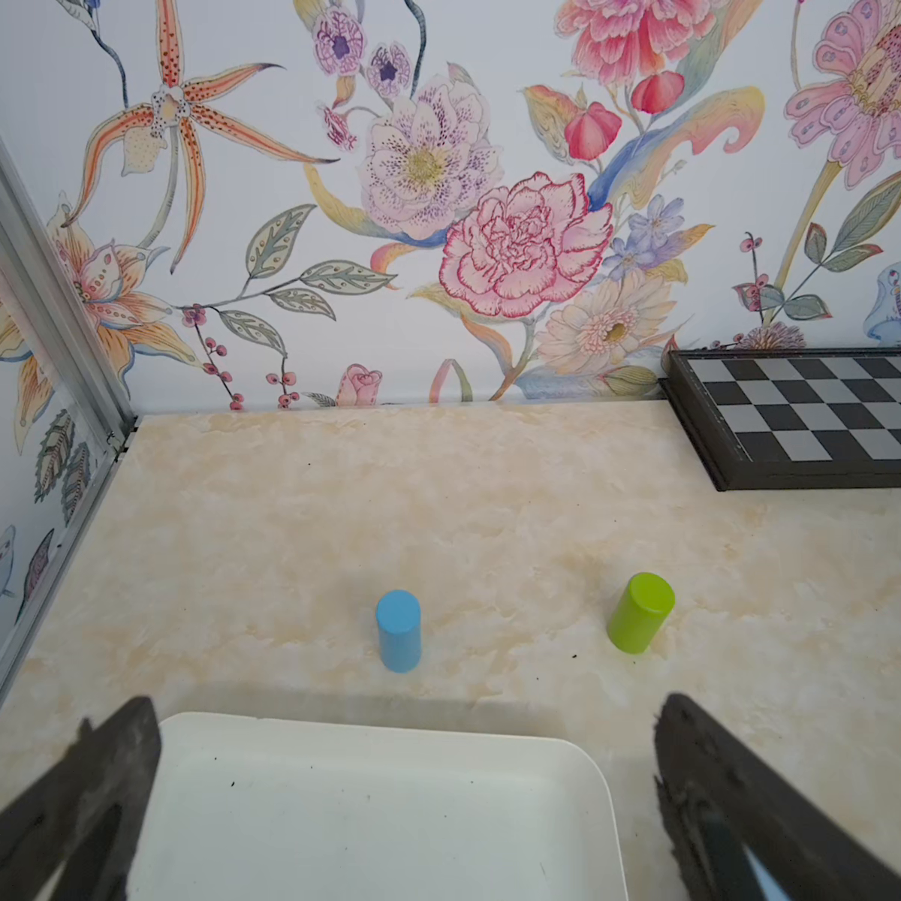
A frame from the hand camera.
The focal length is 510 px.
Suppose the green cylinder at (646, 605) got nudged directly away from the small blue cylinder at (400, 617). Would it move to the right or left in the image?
right
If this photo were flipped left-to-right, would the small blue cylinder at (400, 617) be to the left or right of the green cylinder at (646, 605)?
right
